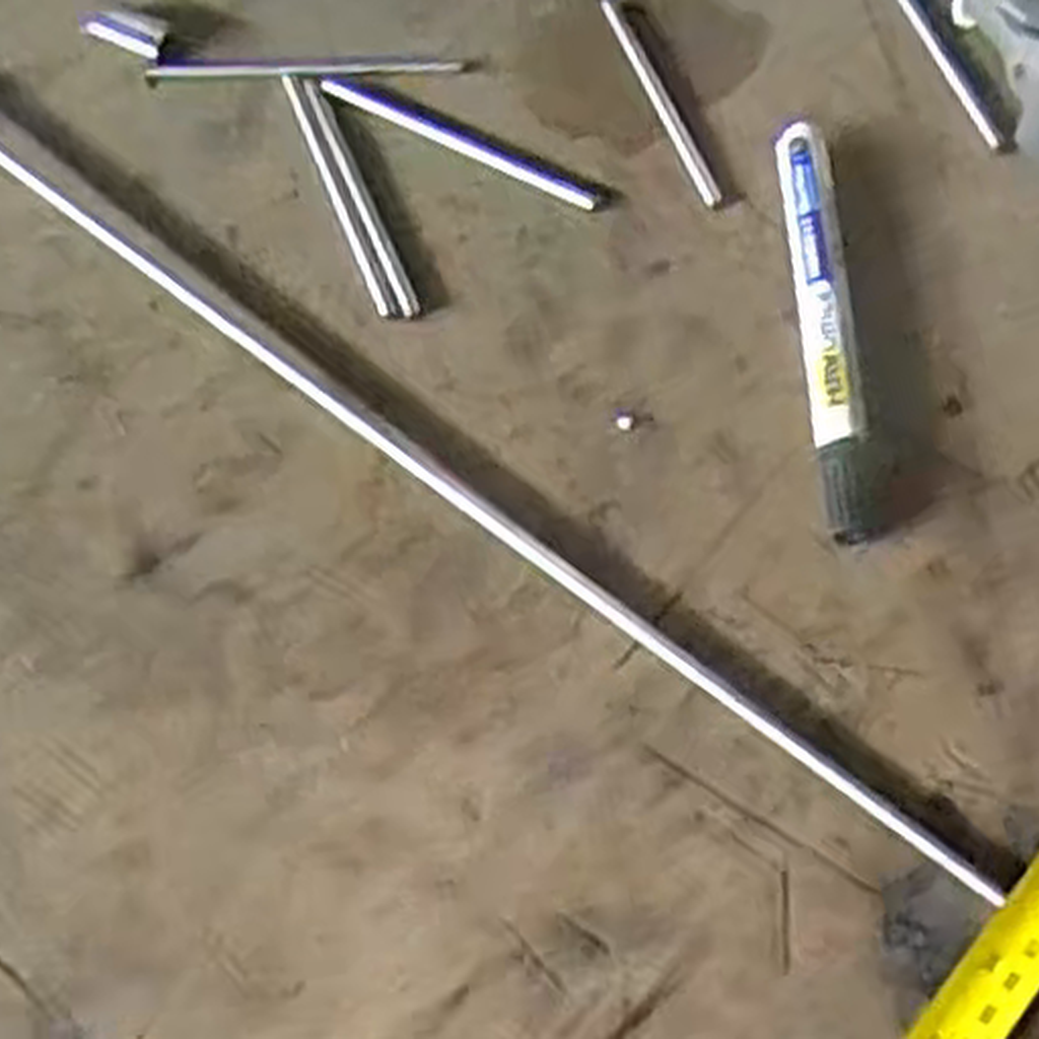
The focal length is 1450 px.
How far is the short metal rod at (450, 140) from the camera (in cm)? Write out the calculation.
Edge pixels: (321, 80), (604, 205)
Real size across the view ~ 9.9 cm
Size in pixels = sqrt((604 - 321)**2 + (205 - 80)**2) = 309 px
Distance from the camera = focal length * real size / size in pixels = 1450 * 9.9 / 309 = 46.5 cm
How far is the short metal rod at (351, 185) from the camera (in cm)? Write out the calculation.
Edge pixels: (296, 79), (403, 319)
Real size across the view ~ 8.3 cm
Size in pixels = sqrt((403 - 296)**2 + (319 - 79)**2) = 263 px
Distance from the camera = focal length * real size / size in pixels = 1450 * 8.3 / 263 = 45.8 cm
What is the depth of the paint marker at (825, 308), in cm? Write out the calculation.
Edge pixels: (796, 121), (857, 544)
Real size across the view ~ 12.8 cm
Size in pixels = sqrt((857 - 796)**2 + (544 - 121)**2) = 427 px
Distance from the camera = focal length * real size / size in pixels = 1450 * 12.8 / 427 = 43.5 cm
